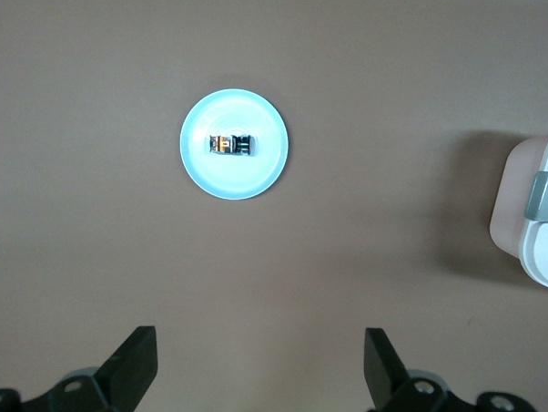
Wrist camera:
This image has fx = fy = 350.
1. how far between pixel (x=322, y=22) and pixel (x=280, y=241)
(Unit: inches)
14.9 in
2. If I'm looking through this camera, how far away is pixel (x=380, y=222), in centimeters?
62.2 cm
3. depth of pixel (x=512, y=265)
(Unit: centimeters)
61.4 cm
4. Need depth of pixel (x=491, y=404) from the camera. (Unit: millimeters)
93 mm
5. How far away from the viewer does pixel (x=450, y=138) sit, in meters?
0.596 m
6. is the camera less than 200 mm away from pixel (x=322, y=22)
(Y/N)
N
